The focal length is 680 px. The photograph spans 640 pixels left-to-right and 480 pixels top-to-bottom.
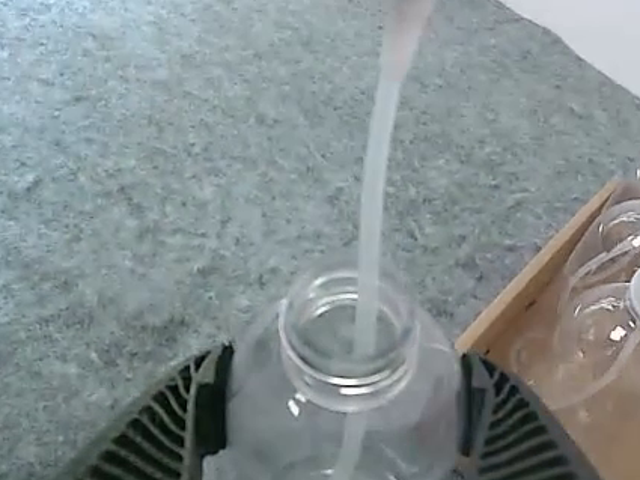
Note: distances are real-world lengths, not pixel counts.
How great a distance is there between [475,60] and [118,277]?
304 mm

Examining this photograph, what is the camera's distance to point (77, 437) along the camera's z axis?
0.24 m

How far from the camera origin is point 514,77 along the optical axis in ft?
1.53

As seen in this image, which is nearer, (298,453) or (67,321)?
(298,453)

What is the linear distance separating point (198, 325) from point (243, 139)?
0.421 ft

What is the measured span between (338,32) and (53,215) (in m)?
0.25

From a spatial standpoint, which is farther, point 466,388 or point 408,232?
point 408,232

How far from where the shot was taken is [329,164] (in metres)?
0.36

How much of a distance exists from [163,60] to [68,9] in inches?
2.72

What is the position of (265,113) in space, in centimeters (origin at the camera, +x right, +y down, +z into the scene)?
(-3.1, -7.2, 38.7)

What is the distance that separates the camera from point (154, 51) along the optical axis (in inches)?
16.21

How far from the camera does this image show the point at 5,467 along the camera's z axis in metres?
0.23

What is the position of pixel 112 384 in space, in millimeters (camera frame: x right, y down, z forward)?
(-77, 53, 256)

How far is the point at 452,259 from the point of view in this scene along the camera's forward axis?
341 mm

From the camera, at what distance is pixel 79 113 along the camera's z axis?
0.36 metres

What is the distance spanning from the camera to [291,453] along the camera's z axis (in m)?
0.13
